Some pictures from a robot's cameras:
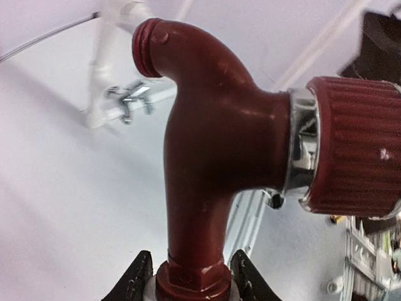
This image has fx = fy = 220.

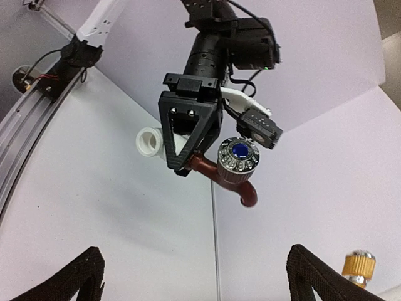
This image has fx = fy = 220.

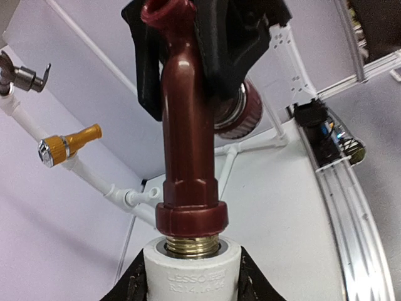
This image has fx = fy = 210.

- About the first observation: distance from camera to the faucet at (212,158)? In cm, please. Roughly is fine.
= 6
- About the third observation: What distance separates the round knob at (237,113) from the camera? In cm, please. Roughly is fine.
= 10
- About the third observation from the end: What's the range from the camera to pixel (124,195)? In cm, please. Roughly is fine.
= 40
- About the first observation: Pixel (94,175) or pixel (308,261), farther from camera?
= pixel (308,261)
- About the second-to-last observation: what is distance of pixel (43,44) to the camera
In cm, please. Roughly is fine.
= 47
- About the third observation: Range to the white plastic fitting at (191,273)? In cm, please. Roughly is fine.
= 6
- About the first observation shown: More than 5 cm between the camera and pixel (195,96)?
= Yep.
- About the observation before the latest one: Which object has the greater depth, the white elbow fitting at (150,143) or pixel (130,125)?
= pixel (130,125)
